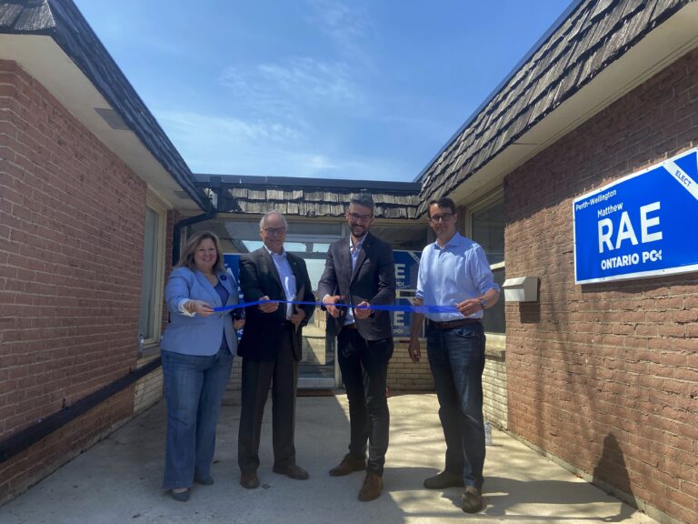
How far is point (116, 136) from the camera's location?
4.73m

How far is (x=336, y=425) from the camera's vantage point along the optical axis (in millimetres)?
5711

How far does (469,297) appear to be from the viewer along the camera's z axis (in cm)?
353

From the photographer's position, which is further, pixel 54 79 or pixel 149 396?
pixel 149 396

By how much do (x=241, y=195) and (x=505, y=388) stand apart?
4628 mm

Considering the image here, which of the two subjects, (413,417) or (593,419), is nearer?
(593,419)

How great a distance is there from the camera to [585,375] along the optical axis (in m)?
3.91

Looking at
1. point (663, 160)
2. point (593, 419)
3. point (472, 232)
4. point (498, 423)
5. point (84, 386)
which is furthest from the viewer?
point (472, 232)

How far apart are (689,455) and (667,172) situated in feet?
5.27

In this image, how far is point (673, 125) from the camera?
3.10m

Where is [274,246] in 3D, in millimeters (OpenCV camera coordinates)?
(-553, -119, 3906)

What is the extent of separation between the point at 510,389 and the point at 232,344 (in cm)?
298

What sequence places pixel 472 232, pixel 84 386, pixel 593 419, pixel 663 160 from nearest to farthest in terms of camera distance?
1. pixel 663 160
2. pixel 593 419
3. pixel 84 386
4. pixel 472 232

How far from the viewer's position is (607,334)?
11.9 ft

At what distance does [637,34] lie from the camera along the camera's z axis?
2.83 m

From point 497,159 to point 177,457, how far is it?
3783 mm

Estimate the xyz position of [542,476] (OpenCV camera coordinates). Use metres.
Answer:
(1.48, 1.64, 4.00)

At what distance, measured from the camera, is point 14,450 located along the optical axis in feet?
10.5

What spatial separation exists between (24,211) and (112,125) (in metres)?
1.28

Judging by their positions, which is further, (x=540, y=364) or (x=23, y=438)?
(x=540, y=364)

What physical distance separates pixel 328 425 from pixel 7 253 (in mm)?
3596

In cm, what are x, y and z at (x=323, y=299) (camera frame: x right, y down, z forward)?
(-18, 27, 369)

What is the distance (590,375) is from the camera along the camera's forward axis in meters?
3.85
